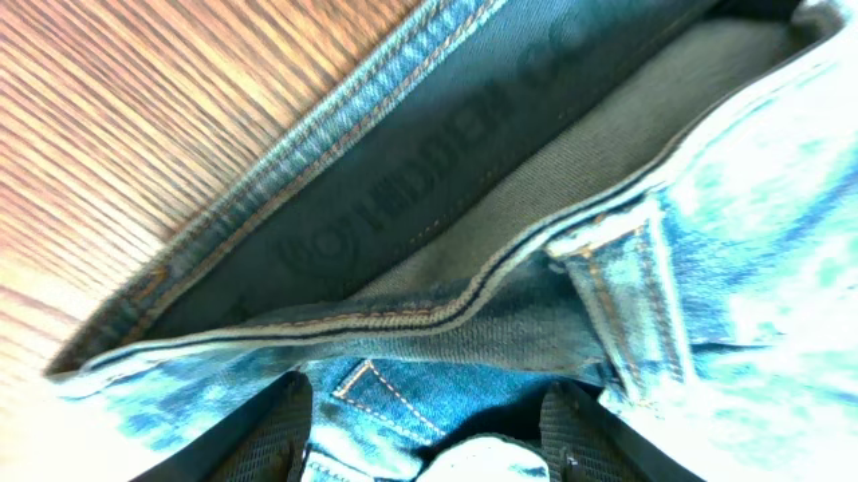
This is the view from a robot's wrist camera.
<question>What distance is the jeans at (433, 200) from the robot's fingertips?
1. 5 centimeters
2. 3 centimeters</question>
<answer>1.</answer>
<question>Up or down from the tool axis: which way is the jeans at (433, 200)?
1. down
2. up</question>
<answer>2.</answer>
